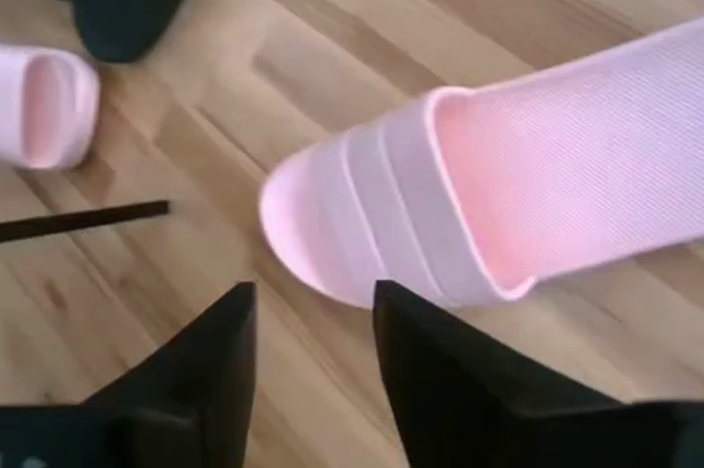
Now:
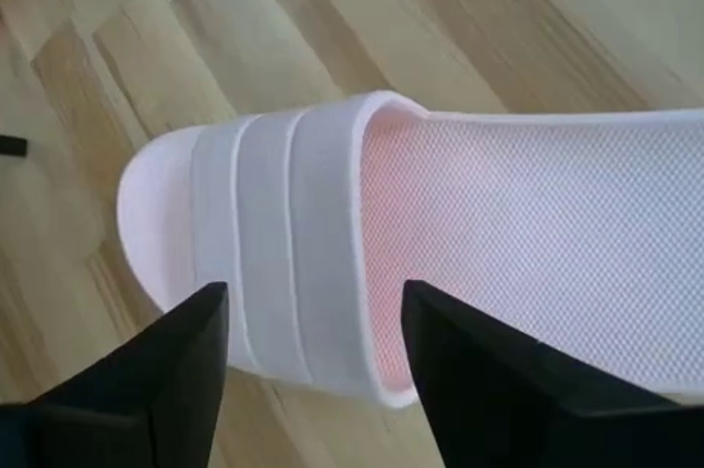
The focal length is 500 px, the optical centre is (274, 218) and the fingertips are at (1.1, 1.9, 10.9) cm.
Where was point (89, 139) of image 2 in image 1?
[218, 186]
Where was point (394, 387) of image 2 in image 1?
[507, 285]
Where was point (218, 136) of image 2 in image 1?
[326, 155]
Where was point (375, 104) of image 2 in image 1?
[435, 98]
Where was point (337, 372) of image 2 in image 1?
[464, 289]
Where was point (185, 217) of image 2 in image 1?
[320, 221]
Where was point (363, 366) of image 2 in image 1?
[482, 279]
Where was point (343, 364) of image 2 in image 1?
[467, 284]
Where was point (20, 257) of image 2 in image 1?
[189, 290]
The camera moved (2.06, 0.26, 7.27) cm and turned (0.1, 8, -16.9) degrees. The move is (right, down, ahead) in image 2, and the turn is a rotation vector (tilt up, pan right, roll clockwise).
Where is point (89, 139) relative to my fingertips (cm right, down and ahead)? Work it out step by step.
Same point in image 1: (218, 186)
Lens distortion: small
Corrected for the turn = (218, 186) rotated by (-0.1, -8, 16.9) degrees = (159, 160)
Shift in x = 159 - 89 = 70 px
Pixels from centre = 159 - 274 = -115 px
Depth = (focal length * move right - pixels from centre * move ahead) / shift = (500 * 2.06 - (-115) * 7.27) / 70 = (1030 - (-836.05)) / 70 = 1866.05 / 70 = 26.7 cm
Right of the camera = (x - centre x) * depth / focal length = (89 - 274) * 26.7 / 500 = -9.9 cm
Down from the camera = (y - centre y) * depth / focal length = (139 - 218) * 26.7 / 500 = -4.2 cm
From the fingertips = (right, down, depth) - fingertips = (-9.9, -4.2, 26.7) - (1.1, 1.9, 10.9) = (-11.0, -6.1, 15.8) cm
Is that point where the fingertips would close? no
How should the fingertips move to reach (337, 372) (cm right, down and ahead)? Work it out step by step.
Same point in image 1: (464, 289)
Lens distortion: small
Corrected for the turn = (464, 289) rotated by (-0.1, -8, 16.9) degrees = (361, 327)
Shift in y = 327 - 372 = -45 px
Pixels from centre = 327 - 218 = 109 px
Depth = (focal length * move down - pixels from centre * move ahead) / shift = (500 * 0.26 - 109 * 7.27) / (-45) = (130 - 792.43) / (-45) = -662.43 / (-45) = 14.7 cm
Right of the camera = (x - centre x) * depth / focal length = (337 - 274) * 14.7 / 500 = 1.9 cm
Down from the camera = (y - centre y) * depth / focal length = (372 - 218) * 14.7 / 500 = 4.5 cm
From the fingertips = (right, down, depth) - fingertips = (1.9, 4.5, 14.7) - (1.1, 1.9, 10.9) = (0.8, 2.6, 3.8) cm
Is that point where the fingertips would close? no
